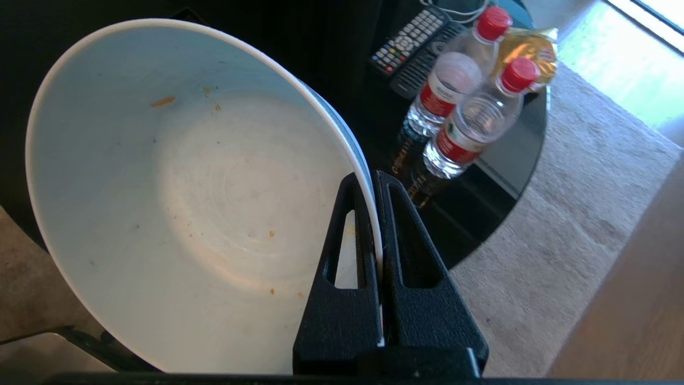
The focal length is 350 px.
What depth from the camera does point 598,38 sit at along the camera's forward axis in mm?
1299

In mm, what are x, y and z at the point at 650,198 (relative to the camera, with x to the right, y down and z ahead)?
(945, 13, 1058)

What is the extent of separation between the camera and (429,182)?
0.521 metres

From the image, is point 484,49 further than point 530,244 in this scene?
No

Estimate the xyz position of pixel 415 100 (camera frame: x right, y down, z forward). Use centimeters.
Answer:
(10.7, -13.9, 51.4)

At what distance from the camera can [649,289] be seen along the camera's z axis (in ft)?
3.144

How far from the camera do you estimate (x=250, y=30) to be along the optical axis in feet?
1.899

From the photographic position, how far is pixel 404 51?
0.581 m

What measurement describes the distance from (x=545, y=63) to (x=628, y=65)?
40.72 inches

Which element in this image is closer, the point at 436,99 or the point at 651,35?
the point at 436,99

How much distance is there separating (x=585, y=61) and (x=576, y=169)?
47.3 cm

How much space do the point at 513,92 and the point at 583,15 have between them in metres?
1.359

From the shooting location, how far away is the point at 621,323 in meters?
0.913

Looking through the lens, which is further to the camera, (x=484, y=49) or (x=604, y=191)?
(x=604, y=191)

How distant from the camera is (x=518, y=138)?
0.570 metres

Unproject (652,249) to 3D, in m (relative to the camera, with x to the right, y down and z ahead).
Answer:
(0.903, 0.163, 1.003)

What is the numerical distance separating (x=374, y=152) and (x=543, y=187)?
2.486 ft

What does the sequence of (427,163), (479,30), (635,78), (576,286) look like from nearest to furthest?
1. (479,30)
2. (427,163)
3. (576,286)
4. (635,78)

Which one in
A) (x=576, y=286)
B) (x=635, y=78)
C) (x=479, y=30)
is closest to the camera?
(x=479, y=30)

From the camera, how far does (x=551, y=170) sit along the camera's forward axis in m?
1.066

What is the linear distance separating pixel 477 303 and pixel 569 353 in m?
0.253

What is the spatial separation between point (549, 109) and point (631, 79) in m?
0.380

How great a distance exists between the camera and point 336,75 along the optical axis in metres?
0.568
